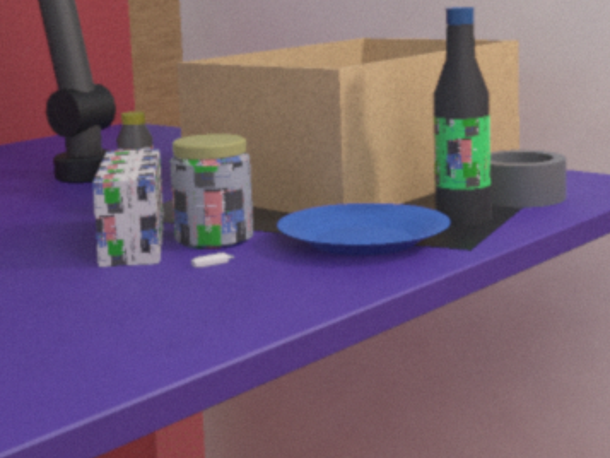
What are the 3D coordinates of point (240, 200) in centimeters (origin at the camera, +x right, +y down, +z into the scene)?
(-6.7, -2.9, 110.9)

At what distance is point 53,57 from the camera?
1463 mm

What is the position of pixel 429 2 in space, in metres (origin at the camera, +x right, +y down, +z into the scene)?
(0.201, -0.364, 1.727)

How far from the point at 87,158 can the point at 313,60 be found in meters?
0.345

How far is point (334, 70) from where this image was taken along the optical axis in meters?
1.172

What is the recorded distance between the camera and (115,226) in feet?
3.452

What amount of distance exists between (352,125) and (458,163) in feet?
0.410

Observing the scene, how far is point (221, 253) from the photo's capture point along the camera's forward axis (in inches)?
42.03

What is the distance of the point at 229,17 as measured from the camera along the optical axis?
2.034 meters

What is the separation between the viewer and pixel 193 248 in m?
1.118

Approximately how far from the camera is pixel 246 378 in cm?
81.9

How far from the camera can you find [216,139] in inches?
44.19

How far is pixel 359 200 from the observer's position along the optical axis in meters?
1.225

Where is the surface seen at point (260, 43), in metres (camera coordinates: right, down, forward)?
(-0.082, -0.346, 1.994)
